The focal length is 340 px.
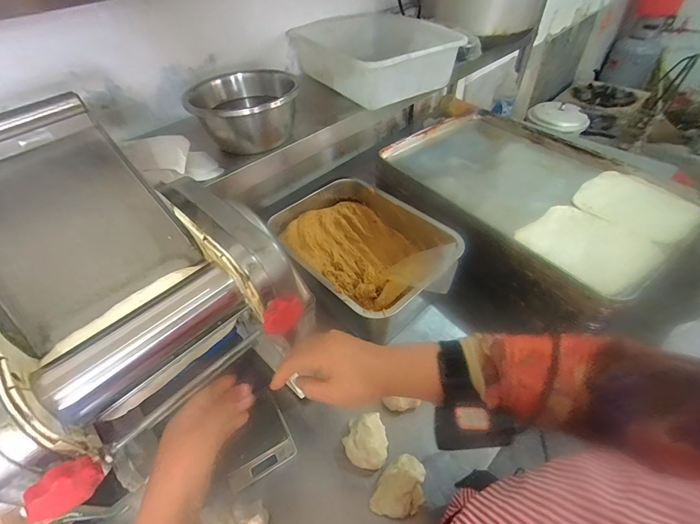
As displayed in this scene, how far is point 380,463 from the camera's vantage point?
0.497 m

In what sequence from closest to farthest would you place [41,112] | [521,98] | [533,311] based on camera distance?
[41,112] → [533,311] → [521,98]

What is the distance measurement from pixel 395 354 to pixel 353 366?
0.151 ft

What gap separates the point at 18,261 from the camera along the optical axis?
13.91 inches

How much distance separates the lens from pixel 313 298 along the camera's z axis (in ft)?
1.410

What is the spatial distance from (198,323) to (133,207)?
0.541 ft

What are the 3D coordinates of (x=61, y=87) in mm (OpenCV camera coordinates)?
(-485, -294, 567)

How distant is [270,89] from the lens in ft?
1.967

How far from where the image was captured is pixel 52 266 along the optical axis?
1.186ft

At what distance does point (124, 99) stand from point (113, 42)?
9.2cm

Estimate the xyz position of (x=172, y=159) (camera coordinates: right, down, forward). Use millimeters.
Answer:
(-270, -156, 514)

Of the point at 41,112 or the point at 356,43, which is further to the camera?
the point at 356,43

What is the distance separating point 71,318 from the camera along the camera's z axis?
345 mm

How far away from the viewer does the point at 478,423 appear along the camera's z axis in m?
0.304

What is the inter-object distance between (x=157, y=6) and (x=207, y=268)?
54.3 centimetres

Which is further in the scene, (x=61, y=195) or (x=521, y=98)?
(x=521, y=98)

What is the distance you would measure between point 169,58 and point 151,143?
8.99 inches

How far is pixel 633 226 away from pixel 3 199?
39.62 inches

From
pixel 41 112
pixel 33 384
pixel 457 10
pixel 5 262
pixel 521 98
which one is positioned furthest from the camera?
pixel 521 98

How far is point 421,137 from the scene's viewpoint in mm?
893

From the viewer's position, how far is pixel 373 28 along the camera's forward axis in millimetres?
844

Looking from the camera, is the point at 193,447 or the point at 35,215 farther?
the point at 35,215

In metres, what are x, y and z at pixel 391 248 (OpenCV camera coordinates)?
(0.092, -0.031, 0.747)
